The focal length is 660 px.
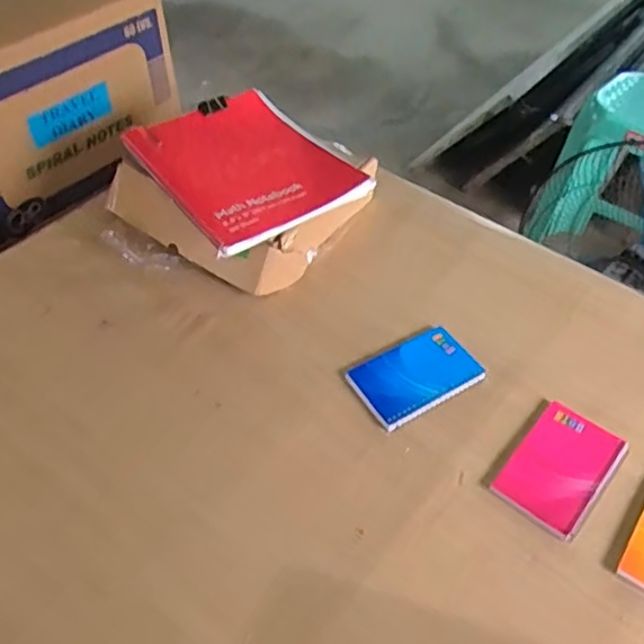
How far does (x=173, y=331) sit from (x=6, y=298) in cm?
22.0

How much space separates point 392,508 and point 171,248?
44.7 centimetres

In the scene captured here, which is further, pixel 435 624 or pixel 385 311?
pixel 385 311

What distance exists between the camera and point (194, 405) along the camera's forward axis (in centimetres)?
71.1

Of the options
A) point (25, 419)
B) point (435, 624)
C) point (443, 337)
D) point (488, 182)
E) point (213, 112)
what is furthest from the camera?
point (488, 182)

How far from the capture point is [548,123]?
236.4 cm

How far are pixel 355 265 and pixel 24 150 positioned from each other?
0.569 m

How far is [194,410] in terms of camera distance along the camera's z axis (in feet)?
2.319

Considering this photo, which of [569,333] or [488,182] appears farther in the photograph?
[488,182]

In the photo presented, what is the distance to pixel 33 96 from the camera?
101.4cm

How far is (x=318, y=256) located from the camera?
0.873 meters

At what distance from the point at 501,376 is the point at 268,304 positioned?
292 mm

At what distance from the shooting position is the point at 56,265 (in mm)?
872

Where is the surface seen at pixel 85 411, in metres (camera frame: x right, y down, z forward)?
(-0.251, 0.095, 0.703)

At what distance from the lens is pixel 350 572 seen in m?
0.592

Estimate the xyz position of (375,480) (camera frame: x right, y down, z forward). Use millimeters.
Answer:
(53, 157, 659)

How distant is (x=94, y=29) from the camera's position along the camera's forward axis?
102.7 centimetres

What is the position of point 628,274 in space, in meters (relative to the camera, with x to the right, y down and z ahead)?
(0.453, -0.071, 0.978)

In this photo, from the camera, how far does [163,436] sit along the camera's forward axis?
2.238 feet

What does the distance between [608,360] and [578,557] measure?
0.256 metres

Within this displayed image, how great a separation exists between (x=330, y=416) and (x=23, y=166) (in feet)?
2.230

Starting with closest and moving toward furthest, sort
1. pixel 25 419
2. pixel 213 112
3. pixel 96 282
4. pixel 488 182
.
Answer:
pixel 25 419, pixel 96 282, pixel 213 112, pixel 488 182
